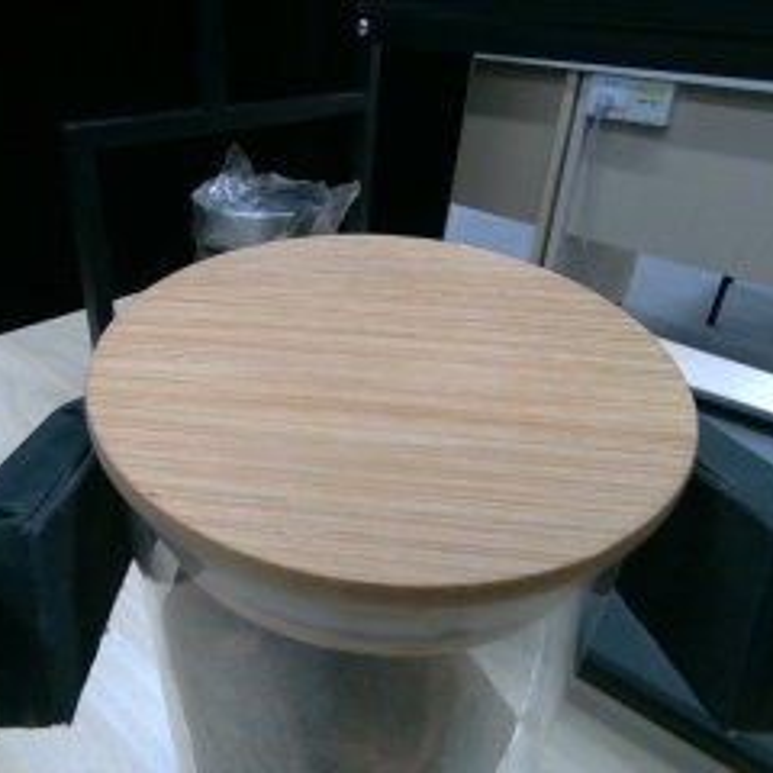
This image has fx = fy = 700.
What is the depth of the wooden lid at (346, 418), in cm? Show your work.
Actual size ≈ 6.1 cm
Endpoints: (91, 418), (694, 418)
Apparent size = 694 - 91 = 603 px
Depth = focal length × actual size / apparent size = 700 × 6.1 / 603 = 7.1 cm
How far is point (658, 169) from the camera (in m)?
1.478
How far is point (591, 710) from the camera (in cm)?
21.7
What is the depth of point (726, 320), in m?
2.063
